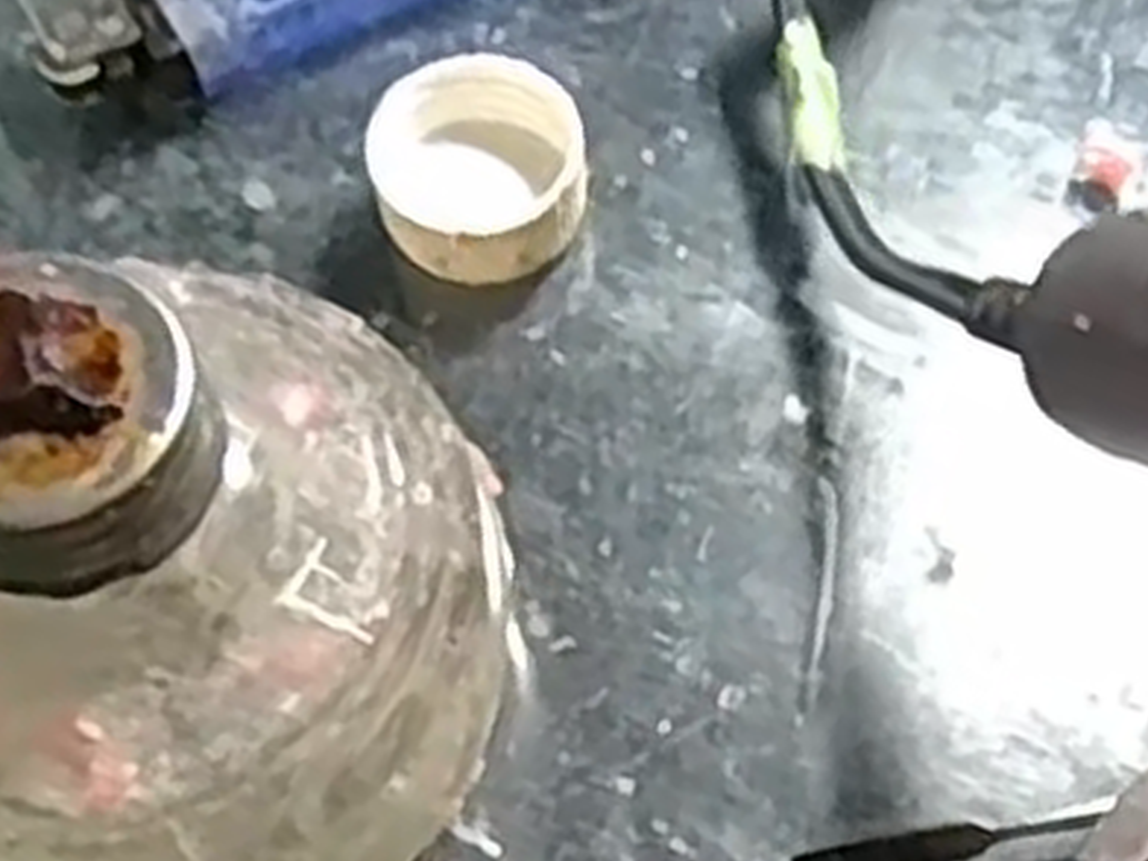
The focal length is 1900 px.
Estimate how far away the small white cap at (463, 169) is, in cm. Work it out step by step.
Opposite edges: (476, 52), (476, 287)
Actual size: about 3.3 cm
Size in the image = 287 - 52 = 235 px
Distance from the camera = focal length * actual size / size in the image = 1900 * 3.3 / 235 = 26.7 cm
